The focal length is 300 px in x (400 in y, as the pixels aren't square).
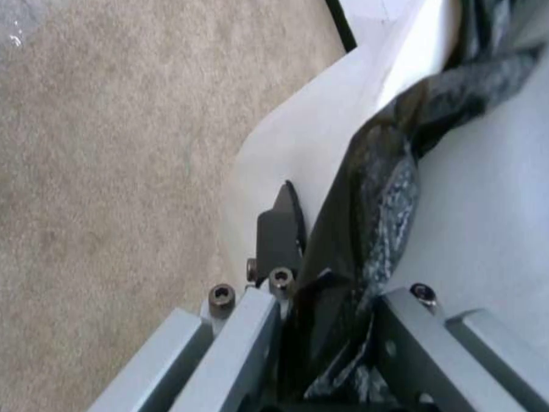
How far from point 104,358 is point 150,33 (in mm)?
373

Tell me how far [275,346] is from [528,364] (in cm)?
6.2

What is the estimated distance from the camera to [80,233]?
353mm

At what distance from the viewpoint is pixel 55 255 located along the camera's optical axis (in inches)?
12.97

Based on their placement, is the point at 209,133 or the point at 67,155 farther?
the point at 209,133

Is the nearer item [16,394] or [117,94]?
[16,394]

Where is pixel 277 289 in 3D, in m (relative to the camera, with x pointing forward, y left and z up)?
(0.100, -0.001, -0.021)

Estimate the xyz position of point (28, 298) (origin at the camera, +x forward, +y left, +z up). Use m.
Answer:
(0.305, 0.256, -0.073)

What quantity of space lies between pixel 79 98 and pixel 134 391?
1.340ft

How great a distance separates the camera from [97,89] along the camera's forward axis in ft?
1.310

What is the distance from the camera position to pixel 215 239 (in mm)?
520

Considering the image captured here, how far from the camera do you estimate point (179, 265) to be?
45.5 centimetres

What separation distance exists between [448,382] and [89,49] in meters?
0.481

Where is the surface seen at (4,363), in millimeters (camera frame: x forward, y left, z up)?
(283, 261, -114)

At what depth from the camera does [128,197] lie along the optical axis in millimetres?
409

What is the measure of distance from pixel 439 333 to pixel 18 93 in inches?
16.95

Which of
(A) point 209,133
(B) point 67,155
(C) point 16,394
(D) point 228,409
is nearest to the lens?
(D) point 228,409

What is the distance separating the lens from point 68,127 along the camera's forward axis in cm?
36.3

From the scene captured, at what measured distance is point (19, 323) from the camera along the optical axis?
0.296 metres

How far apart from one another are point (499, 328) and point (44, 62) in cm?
46.1

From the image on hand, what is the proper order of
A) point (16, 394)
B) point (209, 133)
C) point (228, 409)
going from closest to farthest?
1. point (228, 409)
2. point (16, 394)
3. point (209, 133)

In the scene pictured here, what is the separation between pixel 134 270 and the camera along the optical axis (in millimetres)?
397

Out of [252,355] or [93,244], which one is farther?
[93,244]
